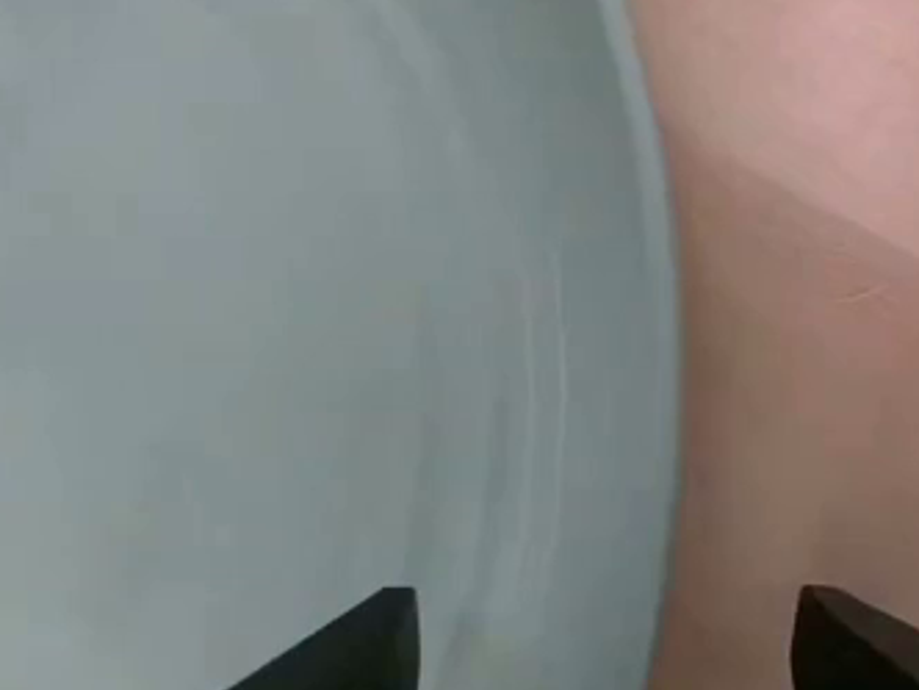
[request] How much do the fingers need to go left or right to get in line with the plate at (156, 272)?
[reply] Left: 7.2 centimeters
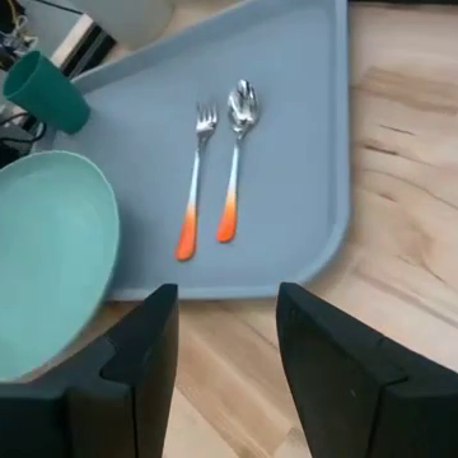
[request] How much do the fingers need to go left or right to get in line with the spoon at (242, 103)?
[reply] Right: 4.3 centimeters
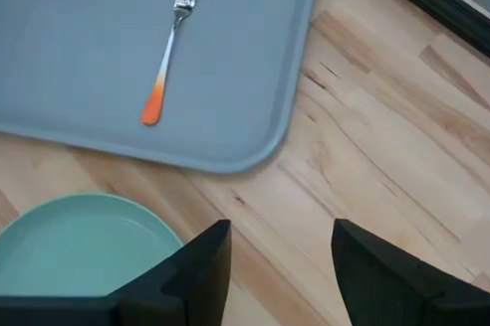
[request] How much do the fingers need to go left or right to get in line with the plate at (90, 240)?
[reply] Left: 18.4 centimeters
